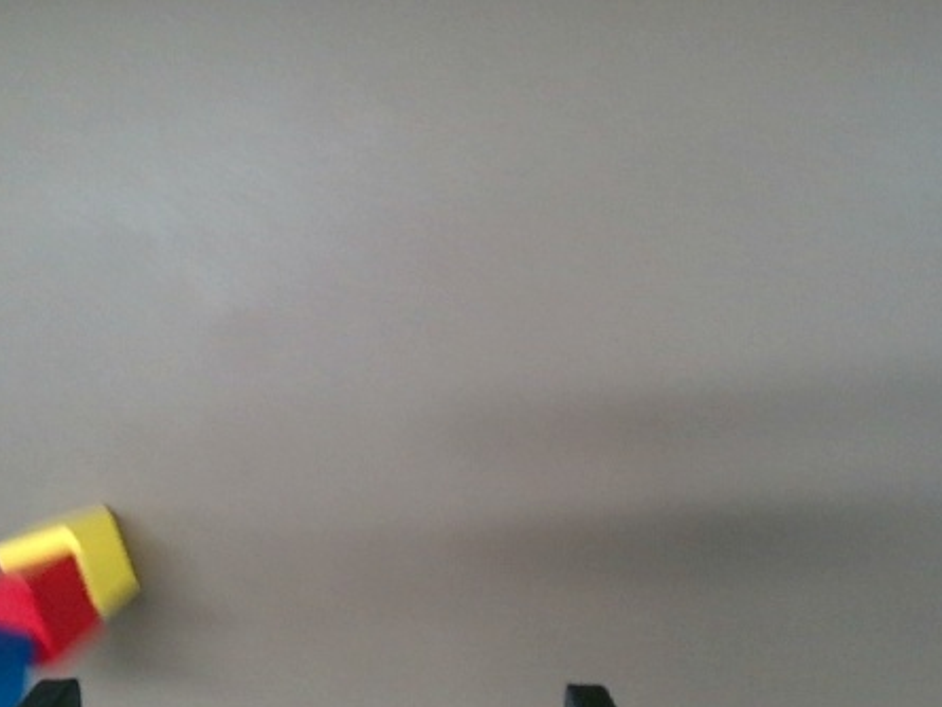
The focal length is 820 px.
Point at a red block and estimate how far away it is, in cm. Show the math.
Position in the image: (39, 604)
Endpoints: (5, 574), (43, 664)
Size in pixels = √((43 − 5)² + (664 − 574)²) = 98 px
Actual size ≈ 4.8 cm
Depth = focal length × actual size ÷ size in pixels = 820 × 4.8 ÷ 98 = 40.2 cm
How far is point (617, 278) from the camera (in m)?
0.44
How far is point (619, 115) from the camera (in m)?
0.43
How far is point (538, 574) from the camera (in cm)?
47.0
